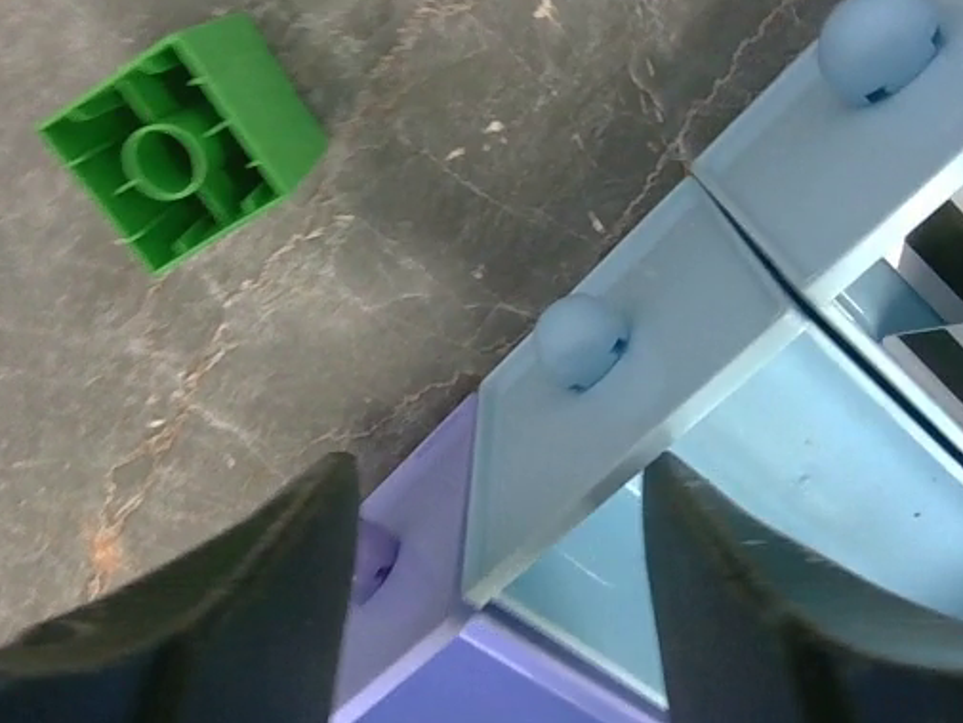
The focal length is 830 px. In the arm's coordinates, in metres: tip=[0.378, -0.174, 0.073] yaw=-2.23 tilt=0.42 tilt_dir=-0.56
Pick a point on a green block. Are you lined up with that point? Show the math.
Green block: pixel (189, 140)
Going straight down, the gripper lands at: (508, 341)
Gap right in the image ≈ -0.054 m
Gap up in the image ≈ 0.054 m
Image right, in the arm's axes = (cos(yaw), sin(yaw)) = (cos(-2.23), sin(-2.23)) = (-0.612, -0.790)
Image up, in the arm's axes = (-sin(yaw), cos(yaw)) = (0.790, -0.612)
Move = gap right × image right + gap up × image up = -0.054 × (-0.612, -0.790) + 0.054 × (0.790, -0.612) = (0.076, 0.010) m
Goal = tip + move = (0.378, -0.174) + (0.076, 0.010) = (0.454, -0.164) m
Distance to move = √(0.076² + 0.010²) = 0.077 m
Lined up (within 0.02 m)? 0.077 ≥ 0.02, so no
